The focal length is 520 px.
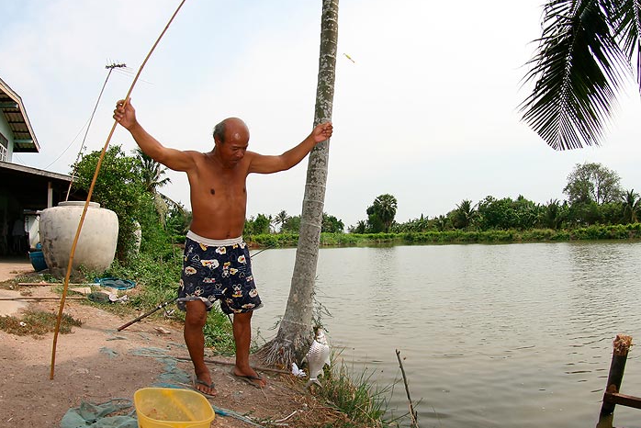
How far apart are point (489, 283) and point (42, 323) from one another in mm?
13669

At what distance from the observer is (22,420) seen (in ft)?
9.34

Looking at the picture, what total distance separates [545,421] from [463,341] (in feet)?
10.7

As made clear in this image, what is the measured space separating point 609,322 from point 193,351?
9.01 meters

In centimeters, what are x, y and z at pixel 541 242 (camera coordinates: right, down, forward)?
(1994, 252, 4662)

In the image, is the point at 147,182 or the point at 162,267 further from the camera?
the point at 147,182

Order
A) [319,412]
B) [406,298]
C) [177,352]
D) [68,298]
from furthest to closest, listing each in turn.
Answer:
[406,298]
[68,298]
[177,352]
[319,412]

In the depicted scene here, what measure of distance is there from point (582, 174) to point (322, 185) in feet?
237

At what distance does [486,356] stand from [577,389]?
156 centimetres

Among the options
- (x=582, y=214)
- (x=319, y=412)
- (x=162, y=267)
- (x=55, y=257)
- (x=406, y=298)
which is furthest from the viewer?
(x=582, y=214)

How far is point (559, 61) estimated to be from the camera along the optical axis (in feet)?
18.8

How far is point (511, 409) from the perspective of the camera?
5709mm

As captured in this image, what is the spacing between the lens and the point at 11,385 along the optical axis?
3253 mm

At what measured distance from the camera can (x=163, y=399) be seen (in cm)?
287

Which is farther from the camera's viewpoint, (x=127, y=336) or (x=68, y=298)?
(x=68, y=298)

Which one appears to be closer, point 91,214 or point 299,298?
point 299,298

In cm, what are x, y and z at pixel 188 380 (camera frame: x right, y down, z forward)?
(-98, 124, 385)

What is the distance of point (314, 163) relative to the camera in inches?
205

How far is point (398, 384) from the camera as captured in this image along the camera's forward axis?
6.38 m

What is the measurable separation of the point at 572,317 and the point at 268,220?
1602 inches

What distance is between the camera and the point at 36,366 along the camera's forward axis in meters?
3.71

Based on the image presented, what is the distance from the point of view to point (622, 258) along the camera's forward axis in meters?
22.7

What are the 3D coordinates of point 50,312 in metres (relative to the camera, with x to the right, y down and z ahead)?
(-3.00, 1.10, 5.73)
